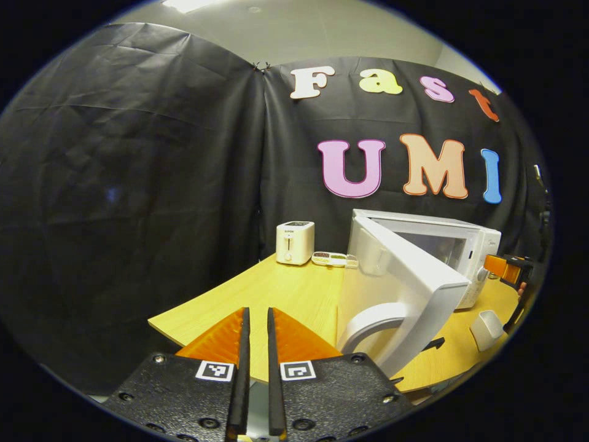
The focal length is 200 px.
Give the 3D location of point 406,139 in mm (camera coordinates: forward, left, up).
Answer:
(682, -508, 392)

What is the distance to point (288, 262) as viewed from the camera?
2.325 ft

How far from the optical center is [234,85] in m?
0.722

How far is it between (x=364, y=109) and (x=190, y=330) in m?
1.092

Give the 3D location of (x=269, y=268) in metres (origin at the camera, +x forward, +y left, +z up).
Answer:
(0.664, 0.082, -0.191)

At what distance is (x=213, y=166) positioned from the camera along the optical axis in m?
0.652

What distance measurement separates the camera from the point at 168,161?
48.0cm

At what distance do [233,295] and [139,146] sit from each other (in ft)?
1.773

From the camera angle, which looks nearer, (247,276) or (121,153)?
(121,153)

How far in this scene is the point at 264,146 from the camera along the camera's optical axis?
935mm

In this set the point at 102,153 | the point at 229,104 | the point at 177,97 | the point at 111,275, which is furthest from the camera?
the point at 229,104

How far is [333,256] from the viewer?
0.807 m

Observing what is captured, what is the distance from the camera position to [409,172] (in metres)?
0.706

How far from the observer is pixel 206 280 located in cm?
63.3

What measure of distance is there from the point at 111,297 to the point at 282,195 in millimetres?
861

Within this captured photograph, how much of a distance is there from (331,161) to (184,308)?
83.2 cm

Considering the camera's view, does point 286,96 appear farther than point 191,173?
Yes

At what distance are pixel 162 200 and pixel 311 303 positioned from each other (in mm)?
524

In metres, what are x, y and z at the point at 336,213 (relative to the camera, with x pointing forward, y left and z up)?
(0.872, -0.190, 0.037)

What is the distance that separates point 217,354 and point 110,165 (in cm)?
53.9

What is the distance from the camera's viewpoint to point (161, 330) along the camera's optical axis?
251 millimetres

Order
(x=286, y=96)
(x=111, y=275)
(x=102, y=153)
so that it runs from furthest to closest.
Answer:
(x=286, y=96) → (x=111, y=275) → (x=102, y=153)

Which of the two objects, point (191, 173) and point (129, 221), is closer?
point (129, 221)
